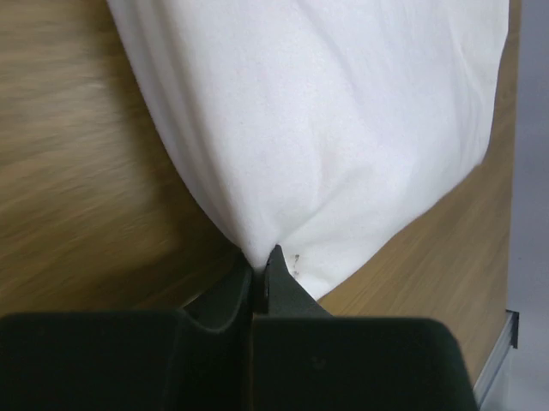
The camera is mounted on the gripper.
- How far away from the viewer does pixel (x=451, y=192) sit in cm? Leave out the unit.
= 31
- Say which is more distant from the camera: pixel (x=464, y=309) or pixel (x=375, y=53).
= pixel (x=464, y=309)
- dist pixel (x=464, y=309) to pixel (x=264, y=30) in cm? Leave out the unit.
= 41
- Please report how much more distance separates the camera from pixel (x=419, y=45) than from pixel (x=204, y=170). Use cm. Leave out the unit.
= 9
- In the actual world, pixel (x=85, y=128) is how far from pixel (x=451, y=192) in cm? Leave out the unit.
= 31
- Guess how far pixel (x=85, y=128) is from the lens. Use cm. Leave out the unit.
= 10
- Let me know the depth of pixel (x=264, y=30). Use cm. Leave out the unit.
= 12
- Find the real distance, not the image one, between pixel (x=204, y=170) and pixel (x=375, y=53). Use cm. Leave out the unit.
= 12
